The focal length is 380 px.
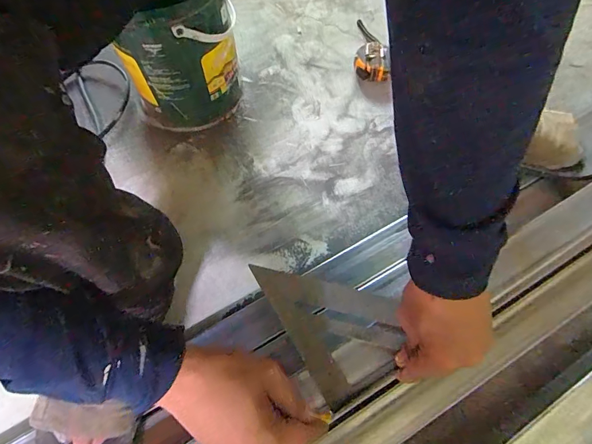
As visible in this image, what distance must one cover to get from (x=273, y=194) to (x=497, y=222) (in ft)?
1.05

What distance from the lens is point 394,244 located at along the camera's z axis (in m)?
0.50

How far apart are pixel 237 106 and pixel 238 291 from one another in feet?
1.02

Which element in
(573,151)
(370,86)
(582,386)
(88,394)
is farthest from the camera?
(370,86)

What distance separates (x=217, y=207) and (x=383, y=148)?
0.901 ft

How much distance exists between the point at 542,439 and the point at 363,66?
0.56m

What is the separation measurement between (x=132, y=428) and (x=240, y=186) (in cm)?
33.2

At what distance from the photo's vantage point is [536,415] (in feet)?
1.31

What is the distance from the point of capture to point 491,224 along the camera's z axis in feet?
1.02

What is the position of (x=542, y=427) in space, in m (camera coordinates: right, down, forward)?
(0.256, 0.214, 0.390)

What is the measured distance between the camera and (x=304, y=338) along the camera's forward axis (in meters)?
0.40

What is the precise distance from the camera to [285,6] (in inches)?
28.20

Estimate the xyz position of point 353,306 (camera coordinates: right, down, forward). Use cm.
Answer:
(6.4, 9.5, 42.3)

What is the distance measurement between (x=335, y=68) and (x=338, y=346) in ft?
1.56

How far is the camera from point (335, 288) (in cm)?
43.3

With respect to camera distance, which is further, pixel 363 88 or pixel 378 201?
pixel 363 88

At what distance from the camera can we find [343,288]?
43.3cm

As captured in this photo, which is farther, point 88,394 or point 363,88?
point 363,88

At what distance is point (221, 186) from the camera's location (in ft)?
1.86

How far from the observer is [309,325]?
0.41m

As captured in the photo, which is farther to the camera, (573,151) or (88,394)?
(573,151)

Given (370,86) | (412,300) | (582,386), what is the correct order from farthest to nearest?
(370,86) > (582,386) > (412,300)

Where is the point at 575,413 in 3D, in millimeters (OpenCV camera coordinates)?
(292, 200, 392)
